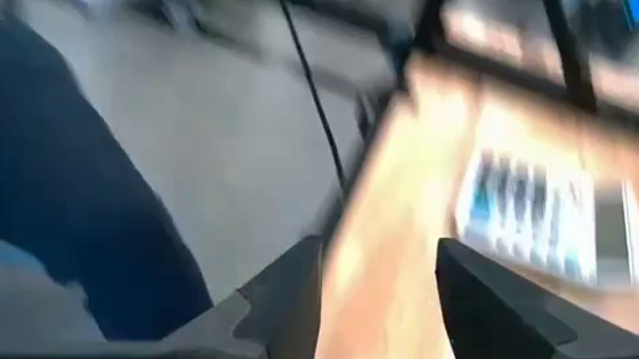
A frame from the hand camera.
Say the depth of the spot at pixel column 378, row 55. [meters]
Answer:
0.572 m
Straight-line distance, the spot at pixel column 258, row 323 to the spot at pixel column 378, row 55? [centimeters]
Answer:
54.8 cm
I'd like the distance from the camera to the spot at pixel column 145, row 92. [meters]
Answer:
1.526 m
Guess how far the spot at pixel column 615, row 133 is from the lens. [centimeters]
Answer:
53.6 cm
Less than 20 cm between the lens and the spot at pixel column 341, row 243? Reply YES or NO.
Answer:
NO
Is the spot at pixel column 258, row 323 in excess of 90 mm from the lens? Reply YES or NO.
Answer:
NO
